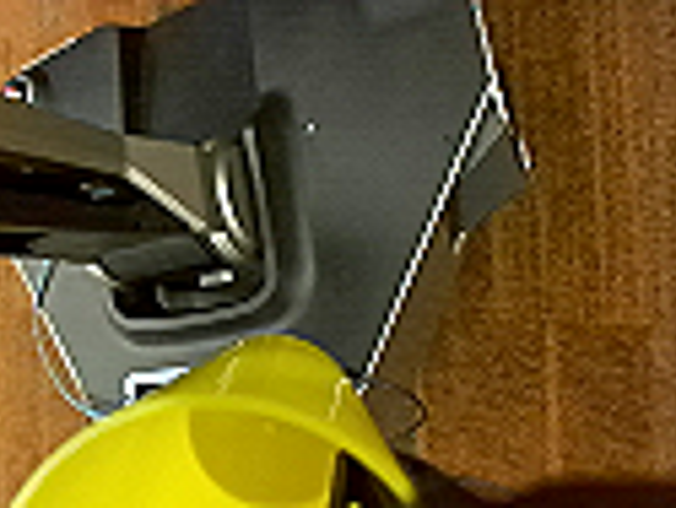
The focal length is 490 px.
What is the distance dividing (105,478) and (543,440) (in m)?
0.697

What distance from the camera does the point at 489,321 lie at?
0.719 metres

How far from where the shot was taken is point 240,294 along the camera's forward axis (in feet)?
1.735

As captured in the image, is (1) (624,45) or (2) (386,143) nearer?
(2) (386,143)

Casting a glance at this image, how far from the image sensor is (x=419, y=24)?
47.1 cm

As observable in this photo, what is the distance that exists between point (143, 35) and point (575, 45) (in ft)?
1.926

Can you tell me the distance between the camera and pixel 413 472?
103 mm

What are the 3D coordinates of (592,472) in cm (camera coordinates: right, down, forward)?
(33.7, 29.3, 67.6)

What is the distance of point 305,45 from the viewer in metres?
0.511

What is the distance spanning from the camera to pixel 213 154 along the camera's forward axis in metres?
0.424

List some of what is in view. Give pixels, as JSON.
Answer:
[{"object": "yellow-green bowl", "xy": [229, 435]}]

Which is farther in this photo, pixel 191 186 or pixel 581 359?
pixel 581 359

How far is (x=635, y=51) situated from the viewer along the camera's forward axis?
0.664 m

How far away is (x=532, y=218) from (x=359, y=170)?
1.128 ft

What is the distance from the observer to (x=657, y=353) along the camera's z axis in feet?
2.162

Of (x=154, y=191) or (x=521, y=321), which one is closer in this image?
(x=154, y=191)

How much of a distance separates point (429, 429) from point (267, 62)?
564 mm

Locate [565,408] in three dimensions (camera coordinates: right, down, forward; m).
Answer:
(0.308, 0.211, 0.691)
